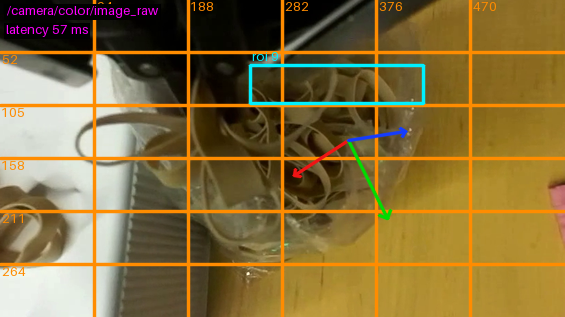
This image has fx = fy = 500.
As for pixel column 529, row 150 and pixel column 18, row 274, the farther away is pixel column 529, row 150.
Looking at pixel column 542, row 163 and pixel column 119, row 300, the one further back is pixel column 542, row 163.
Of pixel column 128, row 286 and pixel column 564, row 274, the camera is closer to pixel column 128, row 286.
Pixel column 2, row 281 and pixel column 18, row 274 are 0.9cm apart.
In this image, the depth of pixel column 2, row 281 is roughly 27.6cm.
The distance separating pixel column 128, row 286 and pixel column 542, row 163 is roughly 33.8cm.
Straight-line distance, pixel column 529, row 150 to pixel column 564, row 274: 10.4cm.
